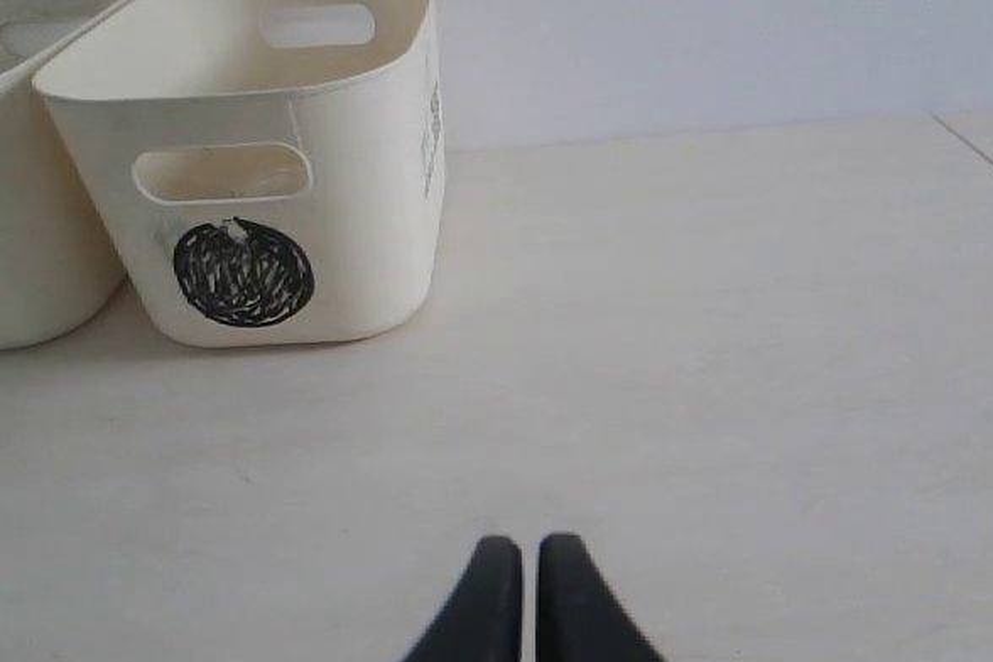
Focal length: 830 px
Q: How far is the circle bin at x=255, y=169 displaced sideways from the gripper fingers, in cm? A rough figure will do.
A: left: 16
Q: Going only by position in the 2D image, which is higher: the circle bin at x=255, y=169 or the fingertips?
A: the circle bin at x=255, y=169
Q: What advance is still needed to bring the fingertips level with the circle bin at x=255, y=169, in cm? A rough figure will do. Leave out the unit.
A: 40
